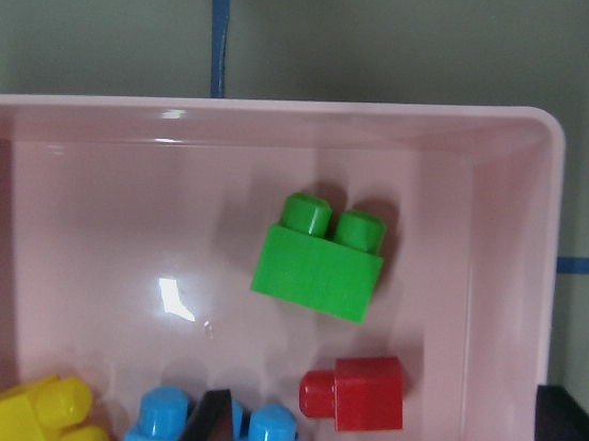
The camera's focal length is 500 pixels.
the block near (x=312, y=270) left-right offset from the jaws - 3.0 centimetres left
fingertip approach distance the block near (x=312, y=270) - 11.7 centimetres
